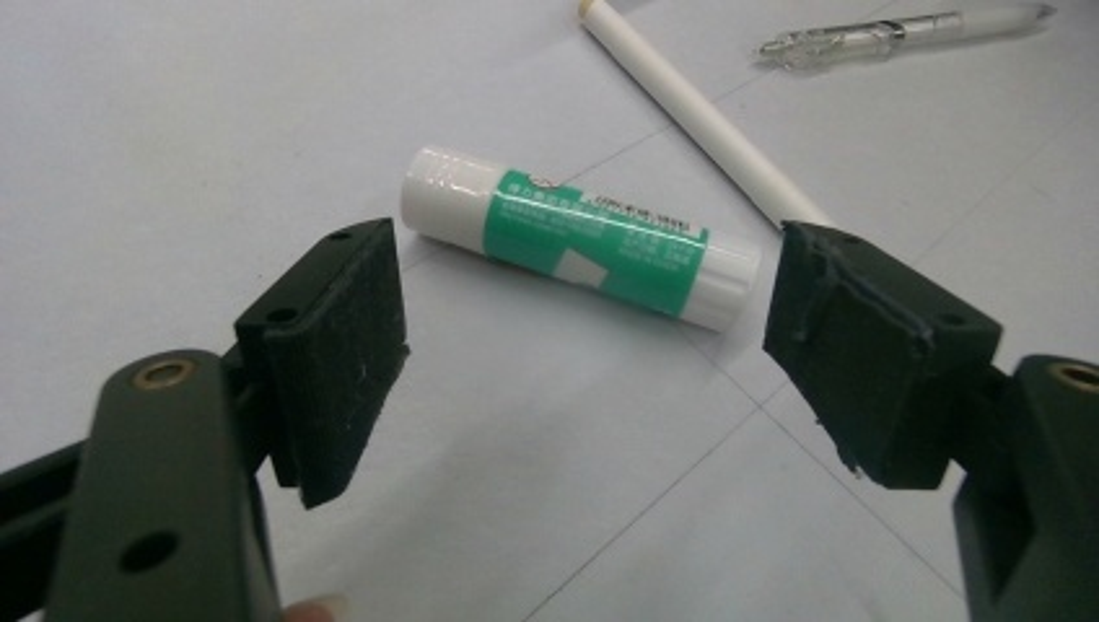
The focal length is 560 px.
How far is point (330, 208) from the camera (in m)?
0.18
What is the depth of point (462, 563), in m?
0.12
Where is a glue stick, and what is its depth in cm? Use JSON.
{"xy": [672, 265], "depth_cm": 14.2}
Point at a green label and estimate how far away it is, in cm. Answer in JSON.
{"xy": [613, 247], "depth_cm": 14.4}
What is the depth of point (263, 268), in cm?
16.2
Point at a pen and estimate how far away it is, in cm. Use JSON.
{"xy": [809, 47], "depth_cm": 23.6}
